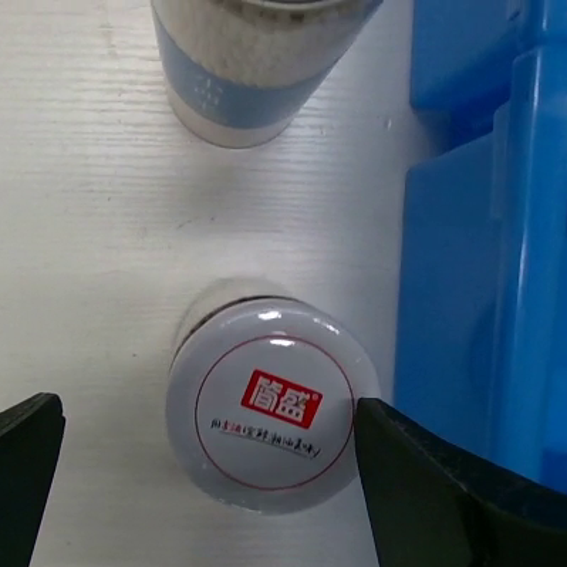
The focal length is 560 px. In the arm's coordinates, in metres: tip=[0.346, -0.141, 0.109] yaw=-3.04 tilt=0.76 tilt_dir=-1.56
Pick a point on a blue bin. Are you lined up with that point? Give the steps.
Blue bin: pixel (468, 43)
Going straight down, the gripper lands at: (204, 406)
Gap right in the picture ≈ 0.083 m
Gap up in the picture ≈ 0.107 m
Picture right, in the arm's axes = (cos(yaw), sin(yaw)) = (cos(-3.04), sin(-3.04)) = (-0.995, -0.101)
Picture up, in the arm's axes = (-sin(yaw), cos(yaw)) = (0.101, -0.995)
Move = gap right × picture right + gap up × picture up = 0.083 × (-0.995, -0.101) + 0.107 × (0.101, -0.995) = (-0.072, -0.115) m
Goal = tip + move = (0.346, -0.141) + (-0.072, -0.115) = (0.274, -0.256) m
Distance to move = √((-0.072)² + (-0.115)²) = 0.136 m
Lined up (within 0.02 m)? 0.136 ≥ 0.02, so no
